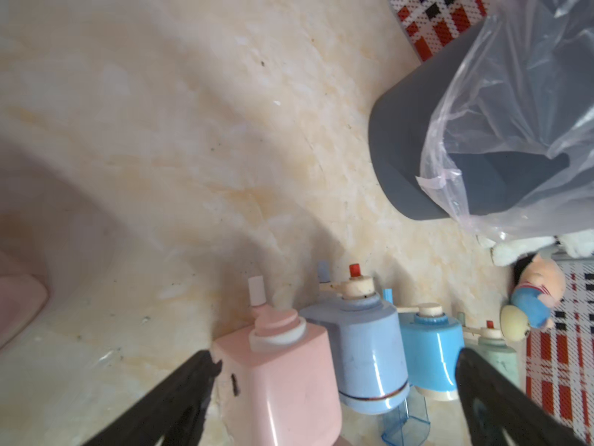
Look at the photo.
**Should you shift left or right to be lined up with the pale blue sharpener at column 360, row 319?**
Right

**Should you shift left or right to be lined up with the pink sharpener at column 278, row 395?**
Left

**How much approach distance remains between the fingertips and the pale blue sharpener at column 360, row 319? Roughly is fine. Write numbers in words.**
Three inches

